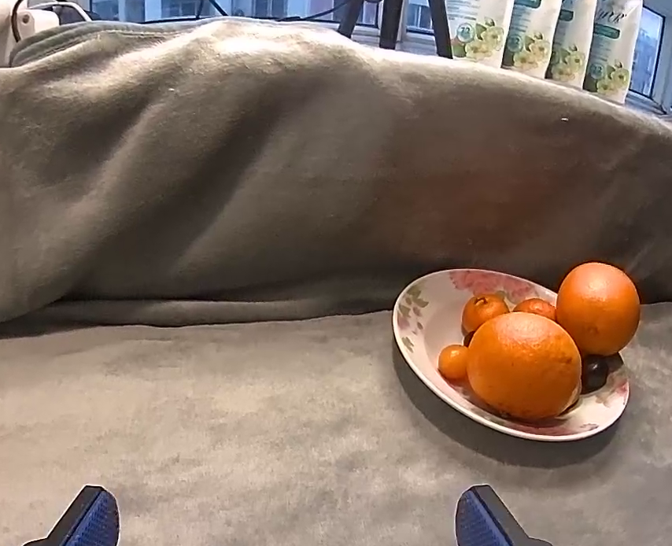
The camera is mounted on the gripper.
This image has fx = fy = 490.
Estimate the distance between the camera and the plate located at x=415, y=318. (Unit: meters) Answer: Around 0.337m
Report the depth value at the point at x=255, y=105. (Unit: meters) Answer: Around 0.288m
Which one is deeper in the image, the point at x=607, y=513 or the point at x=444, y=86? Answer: The point at x=444, y=86
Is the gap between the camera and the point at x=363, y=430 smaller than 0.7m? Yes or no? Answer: Yes
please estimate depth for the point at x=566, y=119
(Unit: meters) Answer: Around 0.337m
